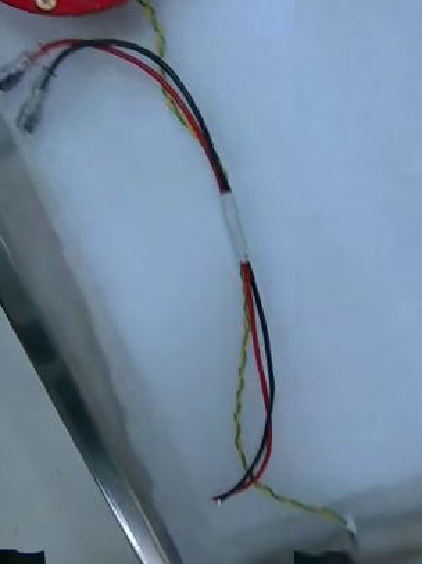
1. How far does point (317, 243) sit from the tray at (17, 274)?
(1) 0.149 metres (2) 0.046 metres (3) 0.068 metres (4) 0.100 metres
(4)
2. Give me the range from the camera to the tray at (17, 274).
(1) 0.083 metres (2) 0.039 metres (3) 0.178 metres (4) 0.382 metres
(3)
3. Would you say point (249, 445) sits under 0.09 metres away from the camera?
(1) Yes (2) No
(2)
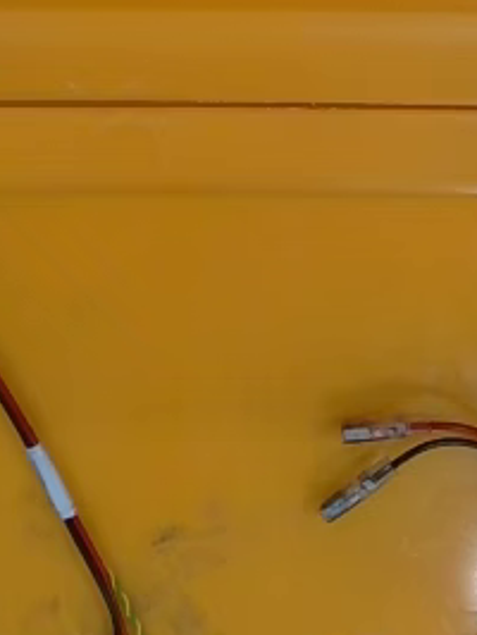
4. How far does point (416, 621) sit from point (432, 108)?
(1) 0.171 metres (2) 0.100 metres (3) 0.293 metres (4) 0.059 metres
(1)
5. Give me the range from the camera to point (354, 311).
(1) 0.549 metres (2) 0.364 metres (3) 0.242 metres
(3)
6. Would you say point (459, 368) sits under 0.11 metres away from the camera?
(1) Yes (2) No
(2)
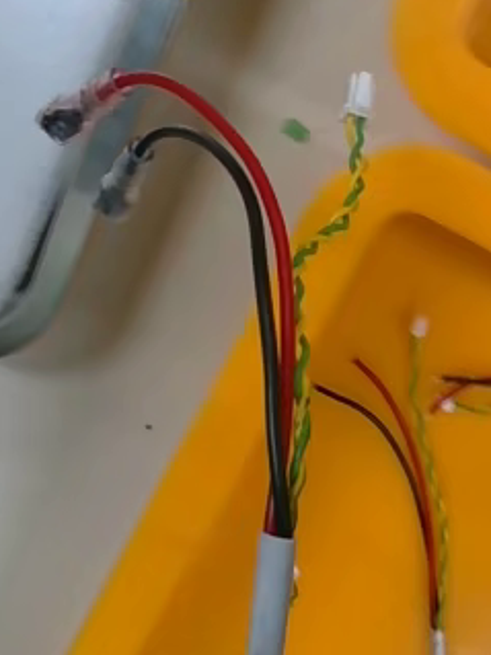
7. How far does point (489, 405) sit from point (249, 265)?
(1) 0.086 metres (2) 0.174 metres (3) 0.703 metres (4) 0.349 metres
(1)
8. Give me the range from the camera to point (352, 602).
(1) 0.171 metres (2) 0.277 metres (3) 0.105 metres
(2)
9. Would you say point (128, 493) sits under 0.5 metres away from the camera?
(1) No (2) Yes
(2)
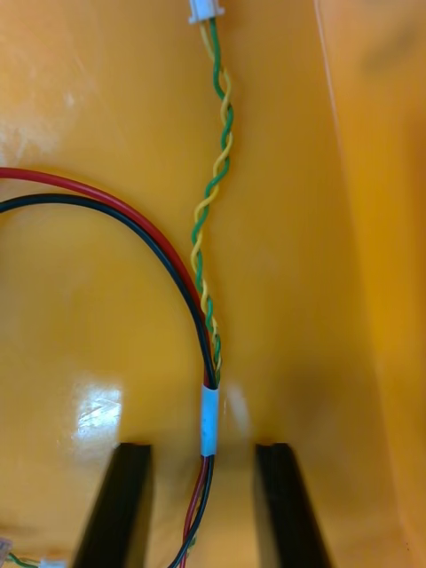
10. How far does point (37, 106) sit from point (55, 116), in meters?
0.004 metres
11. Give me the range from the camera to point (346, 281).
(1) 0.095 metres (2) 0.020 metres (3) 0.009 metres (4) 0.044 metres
(1)
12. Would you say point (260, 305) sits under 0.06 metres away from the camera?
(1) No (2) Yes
(1)
